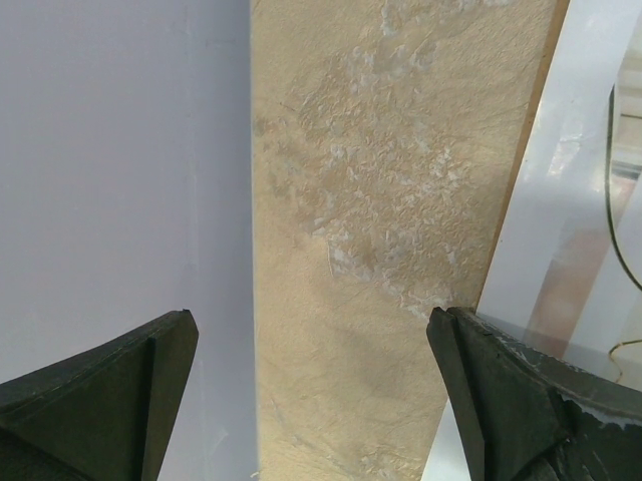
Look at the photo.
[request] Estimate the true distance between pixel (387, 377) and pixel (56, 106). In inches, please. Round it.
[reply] 7 in
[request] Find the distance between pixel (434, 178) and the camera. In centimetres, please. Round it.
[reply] 15 cm
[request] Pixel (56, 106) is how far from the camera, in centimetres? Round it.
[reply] 19 cm
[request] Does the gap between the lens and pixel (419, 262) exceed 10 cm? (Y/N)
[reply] Y
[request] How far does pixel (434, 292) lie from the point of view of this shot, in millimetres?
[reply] 153 mm
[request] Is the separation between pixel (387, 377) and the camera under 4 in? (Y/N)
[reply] N
